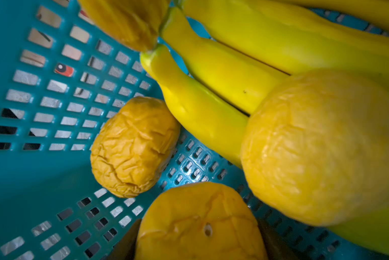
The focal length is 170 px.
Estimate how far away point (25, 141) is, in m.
0.104
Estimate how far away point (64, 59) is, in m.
0.094
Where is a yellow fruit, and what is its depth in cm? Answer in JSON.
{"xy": [200, 239], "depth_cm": 6.3}
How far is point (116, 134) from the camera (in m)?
0.117
